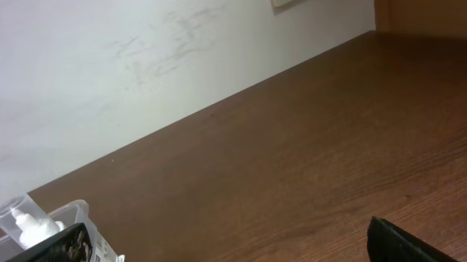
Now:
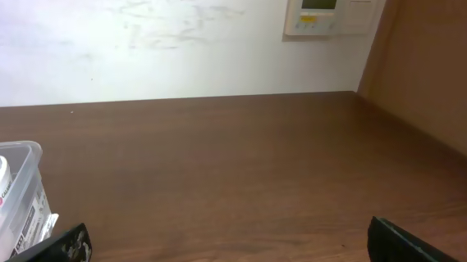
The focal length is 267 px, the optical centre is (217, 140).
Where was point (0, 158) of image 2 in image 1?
[56, 223]
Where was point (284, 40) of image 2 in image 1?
[276, 13]
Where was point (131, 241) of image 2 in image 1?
[193, 258]
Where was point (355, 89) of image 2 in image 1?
[374, 27]
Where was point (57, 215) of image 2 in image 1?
[123, 256]
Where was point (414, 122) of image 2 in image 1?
[453, 33]
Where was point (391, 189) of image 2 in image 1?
[447, 116]
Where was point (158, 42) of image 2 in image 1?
[160, 68]
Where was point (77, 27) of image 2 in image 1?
[88, 86]
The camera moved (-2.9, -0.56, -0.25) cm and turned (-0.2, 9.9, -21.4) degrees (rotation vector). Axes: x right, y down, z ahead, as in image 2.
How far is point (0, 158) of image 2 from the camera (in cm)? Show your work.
Match in image 1: (56, 223)
Lens distortion: small
With the camera's turn undone = (56, 223) rotated by (0.2, -9.9, 21.4) degrees = (-37, 151)
Parallax in x = -37 - 0 = -37 px
Pixels from centre = -37 - 217 = -254 px
Depth = (focal length * move right - pixels from centre * move ahead) / parallax = (267 * (-2.9) - (-254) * (-0.25)) / (-37) = (-774.3 - 63.5) / (-37) = -837.8 / (-37) = 22.6 cm
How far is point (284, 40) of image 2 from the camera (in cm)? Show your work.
Match in image 1: (276, 13)
Lens distortion: small
With the camera's turn undone = (276, 13) rotated by (0.2, -9.9, 21.4) degrees = (271, 37)
Parallax in x = 271 - 284 = -13 px
Pixels from centre = 271 - 217 = 54 px
Depth = (focal length * move right - pixels from centre * move ahead) / parallax = (267 * (-2.9) - 54 * (-0.25)) / (-13) = (-774.3 - (-13.5)) / (-13) = -760.8 / (-13) = 58.5 cm
